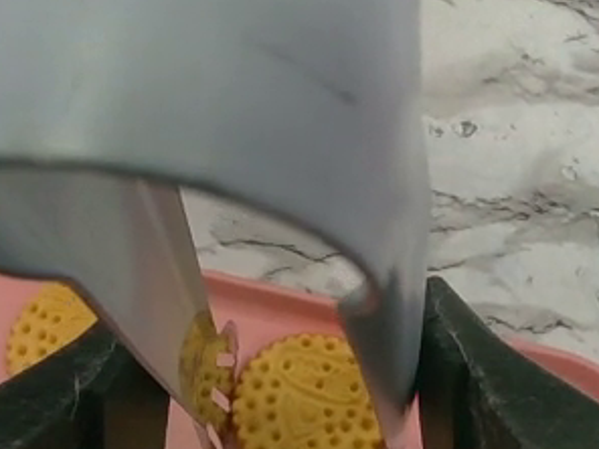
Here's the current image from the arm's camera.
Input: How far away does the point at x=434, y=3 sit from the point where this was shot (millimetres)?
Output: 327
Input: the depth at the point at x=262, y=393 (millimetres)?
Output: 248
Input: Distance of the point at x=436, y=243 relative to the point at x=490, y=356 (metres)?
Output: 0.180
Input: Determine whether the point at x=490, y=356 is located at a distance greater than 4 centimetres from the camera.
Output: Yes
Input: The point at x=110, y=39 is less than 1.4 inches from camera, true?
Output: No
